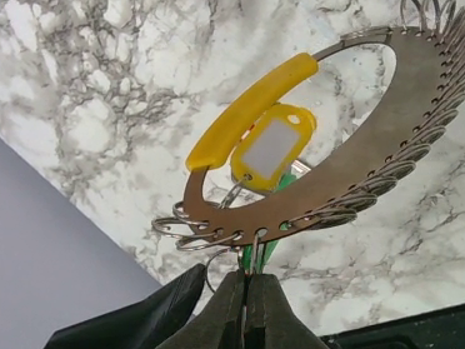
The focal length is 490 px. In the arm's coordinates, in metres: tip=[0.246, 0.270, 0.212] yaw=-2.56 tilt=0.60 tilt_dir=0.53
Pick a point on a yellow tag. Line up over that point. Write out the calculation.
Yellow tag: at (278, 138)
Spot straight below the gripper: (265, 265)
Offset right in the picture ≈ -0.025 m, after correcting for the viewing angle (in raw pixels, the point is right of the landing spot)
Offset up in the picture ≈ 0.008 m
Picture right, in the arm's axes = (cos(yaw), sin(yaw)) = (cos(-2.56), sin(-2.56)) = (-0.836, -0.549)
Picture up, in the arm's axes = (-sin(yaw), cos(yaw)) = (0.549, -0.836)
Move = offset right × picture right + offset up × picture up = -0.025 × (-0.836, -0.549) + 0.008 × (0.549, -0.836) = (0.025, 0.007) m
New position = tip + move = (0.246, 0.270) + (0.025, 0.007) = (0.271, 0.277) m
Distance to move = √(0.025² + 0.007²) = 0.026 m
Already lined up (within 0.02 m)? 0.026 ≥ 0.02, so no
